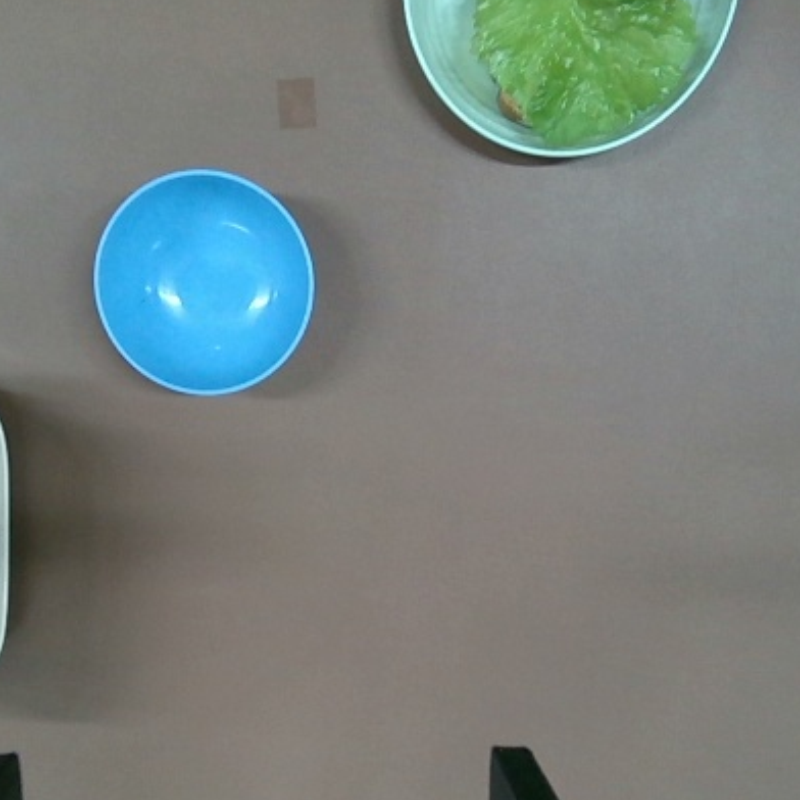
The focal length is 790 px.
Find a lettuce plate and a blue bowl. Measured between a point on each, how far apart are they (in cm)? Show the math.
Lettuce plate: pixel (435, 58), depth ≈ 48.1 cm
Blue bowl: pixel (207, 284), depth ≈ 52.2 cm
Gap across the image ≈ 19.5 cm
Depth gap = 52.2 - 48.1 = 4.1 cm
Total distance = √(gap across the image² + depth gap²) = √(19.5² + 4.1²) = 19.9 cm
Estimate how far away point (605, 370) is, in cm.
53.9
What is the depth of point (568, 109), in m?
0.470
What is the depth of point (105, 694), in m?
0.609
